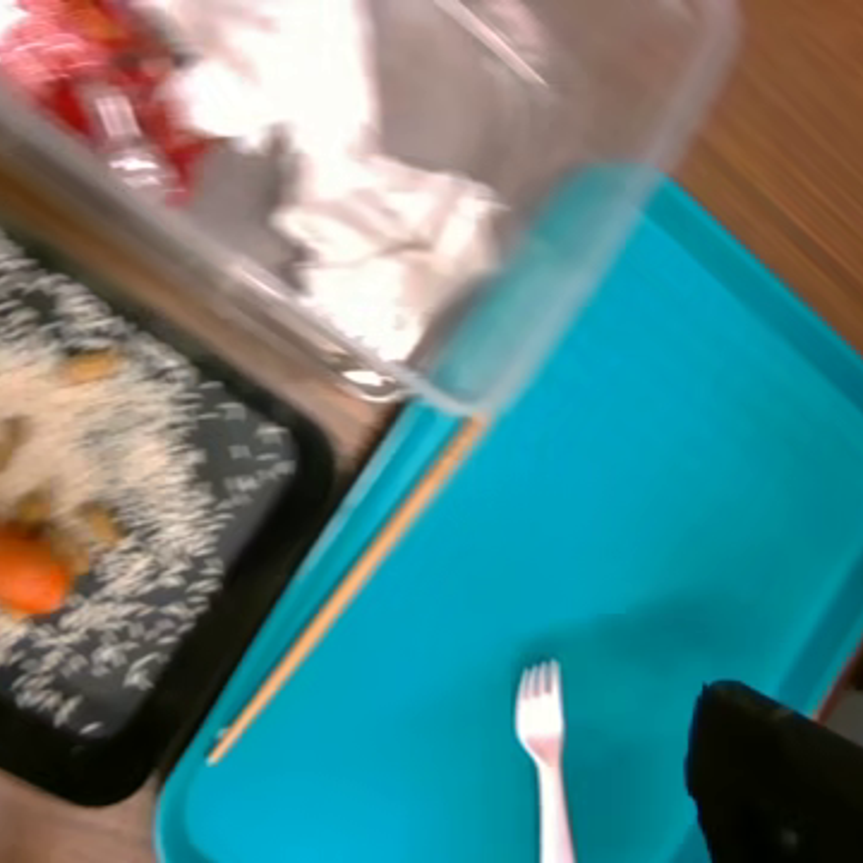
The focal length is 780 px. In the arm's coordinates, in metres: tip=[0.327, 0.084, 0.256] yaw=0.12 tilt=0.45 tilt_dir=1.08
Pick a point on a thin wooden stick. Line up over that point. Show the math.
Thin wooden stick: pixel (471, 432)
Going straight down, the gripper lands at: (164, 456)
Error right in the image ≈ 0.146 m
Error up in the image ≈ 0.009 m
Image right, in the arm's axes = (cos(yaw), sin(yaw)) = (cos(0.12), sin(0.12)) = (0.993, 0.120)
Image up, in the arm's axes = (-sin(yaw), cos(yaw)) = (-0.120, 0.993)
Move = error right · image right + error up · image up = 0.146 · (0.993, 0.120) + 0.009 · (-0.120, 0.993) = (0.144, 0.026) m
Target = tip + move = (0.327, 0.084) + (0.144, 0.026) = (0.471, 0.110) m
Length of the move = √(0.144² + 0.026²) = 0.146 m
Lined up to begin with (within 0.02 m)? 0.146 ≥ 0.02, so no
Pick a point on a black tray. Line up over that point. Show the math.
Black tray: pixel (92, 770)
Going straight down, the gripper lands at: (164, 456)
Error right in the image ≈ -0.034 m
Error up in the image ≈ -0.138 m
Image right, in the arm's axes = (cos(yaw), sin(yaw)) = (cos(0.12), sin(0.12)) = (0.993, 0.120)
Image up, in the arm's axes = (-sin(yaw), cos(yaw)) = (-0.120, 0.993)
Move = error right · image right + error up · image up = -0.034 · (0.993, 0.120) + (-0.138) · (-0.120, 0.993) = (-0.017, -0.141) m
Target = tip + move = (0.327, 0.084) + (-0.017, -0.141) = (0.310, -0.057) m
Length of the move = √((-0.017)² + (-0.141)²) = 0.142 m
Lined up to begin with (within 0.02 m)? 0.142 ≥ 0.02, so no
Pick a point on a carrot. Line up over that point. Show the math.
Carrot: pixel (8, 564)
Going straight down, the gripper lands at: (164, 456)
Error right in the image ≈ -0.063 m
Error up in the image ≈ -0.039 m
Image right, in the arm's axes = (cos(yaw), sin(yaw)) = (cos(0.12), sin(0.12)) = (0.993, 0.120)
Image up, in the arm's axes = (-sin(yaw), cos(yaw)) = (-0.120, 0.993)
Move = error right · image right + error up · image up = -0.063 · (0.993, 0.120) + (-0.039) · (-0.120, 0.993) = (-0.058, -0.046) m
Target = tip + move = (0.327, 0.084) + (-0.058, -0.046) = (0.269, 0.038) m
Length of the move = √((-0.058)² + (-0.046)²) = 0.074 m
Lined up to begin with (within 0.02 m)? 0.074 ≥ 0.02, so no
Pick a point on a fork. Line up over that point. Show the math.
Fork: pixel (540, 703)
Going straight down, the gripper lands at: (164, 456)
Error right in the image ≈ 0.188 m
Error up in the image ≈ -0.133 m
Image right, in the arm's axes = (cos(yaw), sin(yaw)) = (cos(0.12), sin(0.12)) = (0.993, 0.120)
Image up, in the arm's axes = (-sin(yaw), cos(yaw)) = (-0.120, 0.993)
Move = error right · image right + error up · image up = 0.188 · (0.993, 0.120) + (-0.133) · (-0.120, 0.993) = (0.203, -0.110) m
Target = tip + move = (0.327, 0.084) + (0.203, -0.110) = (0.530, -0.026) m
Length of the move = √(0.203² + (-0.110)²) = 0.231 m
Lined up to begin with (within 0.02 m)? 0.231 ≥ 0.02, so no
